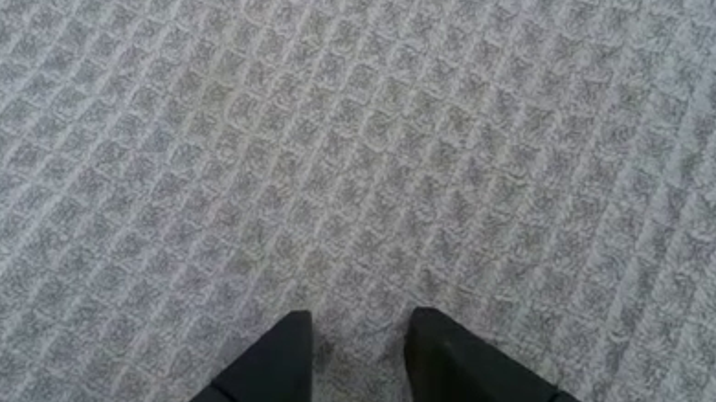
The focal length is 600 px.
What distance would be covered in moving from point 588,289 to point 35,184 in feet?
0.344

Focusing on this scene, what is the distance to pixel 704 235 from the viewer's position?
0.110 m

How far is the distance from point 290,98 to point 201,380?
0.056 meters

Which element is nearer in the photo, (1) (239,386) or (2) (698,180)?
(1) (239,386)

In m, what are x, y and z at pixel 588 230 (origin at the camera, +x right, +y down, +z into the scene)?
(0.041, 0.005, 0.110)

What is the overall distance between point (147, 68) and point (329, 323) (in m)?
0.062

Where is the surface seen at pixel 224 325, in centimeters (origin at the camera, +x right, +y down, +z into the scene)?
(-2.5, 2.3, 10.7)

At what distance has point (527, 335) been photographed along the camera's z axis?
0.348 ft

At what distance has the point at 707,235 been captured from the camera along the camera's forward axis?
11.0 cm

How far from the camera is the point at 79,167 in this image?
0.112 metres

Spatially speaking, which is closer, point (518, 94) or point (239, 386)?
point (239, 386)

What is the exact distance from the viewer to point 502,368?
80 millimetres

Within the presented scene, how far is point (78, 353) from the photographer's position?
104 mm

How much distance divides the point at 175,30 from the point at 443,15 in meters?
0.054

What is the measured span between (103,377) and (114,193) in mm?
35

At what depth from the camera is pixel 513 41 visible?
11.9cm

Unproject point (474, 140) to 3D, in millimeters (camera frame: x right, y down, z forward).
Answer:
(22, -11, 115)

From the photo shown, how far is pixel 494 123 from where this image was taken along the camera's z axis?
11.5 cm

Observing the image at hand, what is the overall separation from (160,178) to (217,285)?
0.024m

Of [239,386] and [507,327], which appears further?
[507,327]

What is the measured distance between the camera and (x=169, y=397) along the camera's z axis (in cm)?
10.3
